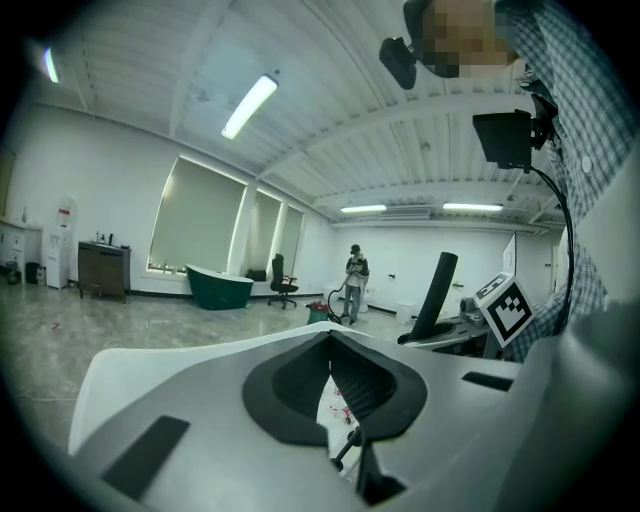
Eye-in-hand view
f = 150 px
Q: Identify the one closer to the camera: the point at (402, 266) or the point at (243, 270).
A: the point at (243, 270)
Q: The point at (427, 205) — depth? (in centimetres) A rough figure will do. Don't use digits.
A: three hundred twenty-two centimetres
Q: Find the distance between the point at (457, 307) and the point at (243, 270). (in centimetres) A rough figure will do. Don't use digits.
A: five hundred seventy-six centimetres
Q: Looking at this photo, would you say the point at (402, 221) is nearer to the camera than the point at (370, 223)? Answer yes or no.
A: yes
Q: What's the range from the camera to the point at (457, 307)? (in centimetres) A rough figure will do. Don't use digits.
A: three hundred twenty centimetres
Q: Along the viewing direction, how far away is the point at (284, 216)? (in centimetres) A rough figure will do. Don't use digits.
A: four hundred twenty-three centimetres
